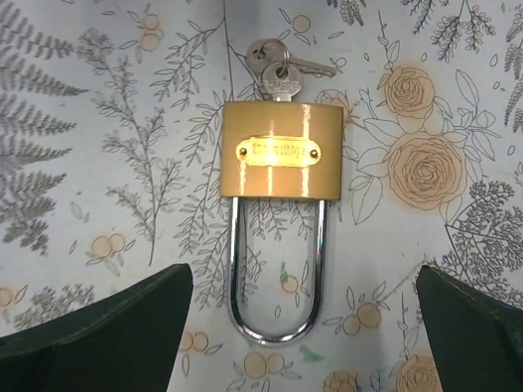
Straight-line distance, the brass padlock at 282,147 to the key at 282,87: 34 mm.
The length of the brass padlock at 282,147 is about 130 mm.
The brass padlock at 282,147 has a width of 46 mm.
The depth of the key at 282,87 is 189 mm.
In this image, the depth of the brass padlock at 282,147 is roughly 177 mm.
